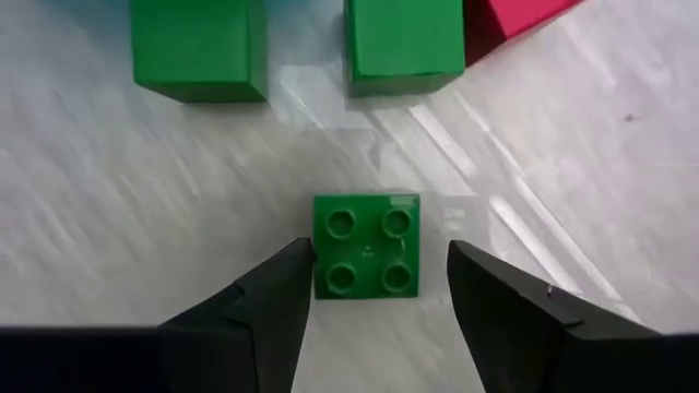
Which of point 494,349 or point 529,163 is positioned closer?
point 494,349

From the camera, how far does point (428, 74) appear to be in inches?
3.76

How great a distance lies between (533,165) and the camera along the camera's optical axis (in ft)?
0.426

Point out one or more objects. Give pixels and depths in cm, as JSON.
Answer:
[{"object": "small green four-stud brick", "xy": [366, 246], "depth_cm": 10.7}]

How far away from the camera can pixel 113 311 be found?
4.99 inches

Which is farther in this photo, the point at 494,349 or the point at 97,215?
the point at 97,215

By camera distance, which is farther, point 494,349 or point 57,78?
point 57,78

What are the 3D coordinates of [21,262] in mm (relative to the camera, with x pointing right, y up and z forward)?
(-115, -23, 123)

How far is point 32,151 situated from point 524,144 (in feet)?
0.563

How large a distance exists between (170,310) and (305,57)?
102mm

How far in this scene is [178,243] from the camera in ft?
0.412

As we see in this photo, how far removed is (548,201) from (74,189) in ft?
0.555

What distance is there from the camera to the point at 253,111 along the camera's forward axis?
0.402ft

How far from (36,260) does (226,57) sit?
103mm

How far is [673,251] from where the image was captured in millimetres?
135

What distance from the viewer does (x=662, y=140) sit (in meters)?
0.131

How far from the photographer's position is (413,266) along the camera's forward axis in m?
0.108

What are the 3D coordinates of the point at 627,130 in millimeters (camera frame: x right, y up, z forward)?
(102, 25, 130)
